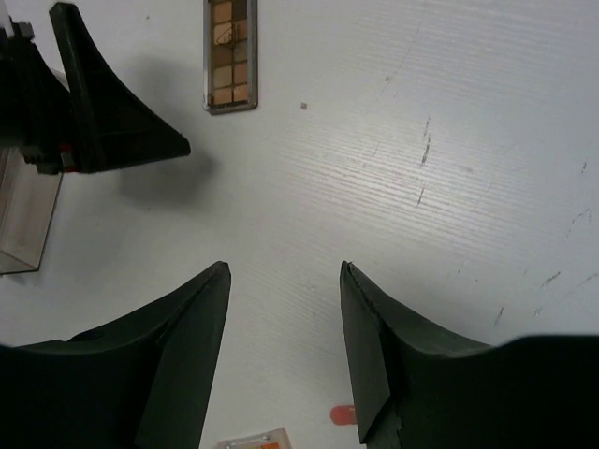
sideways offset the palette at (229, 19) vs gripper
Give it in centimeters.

Left 6.1 centimeters

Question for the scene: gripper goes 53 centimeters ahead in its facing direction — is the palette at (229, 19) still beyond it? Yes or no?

No

